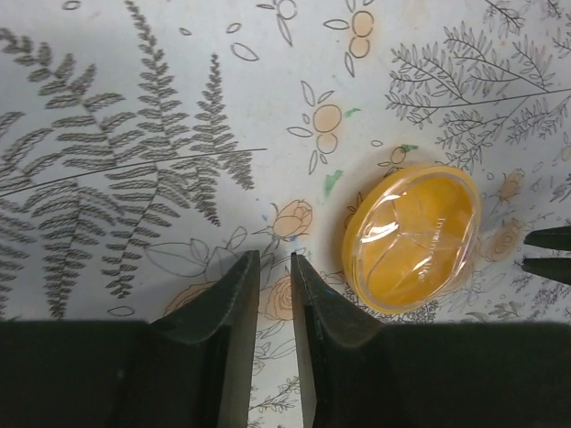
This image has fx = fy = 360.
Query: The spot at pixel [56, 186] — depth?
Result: 0.112 m.
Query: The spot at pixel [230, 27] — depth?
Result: 0.117 m.
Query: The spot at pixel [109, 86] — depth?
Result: 0.108 m.
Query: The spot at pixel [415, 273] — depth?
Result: 0.183 m.
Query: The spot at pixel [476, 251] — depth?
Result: 0.218 m.
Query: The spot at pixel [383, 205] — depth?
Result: 0.160 m.
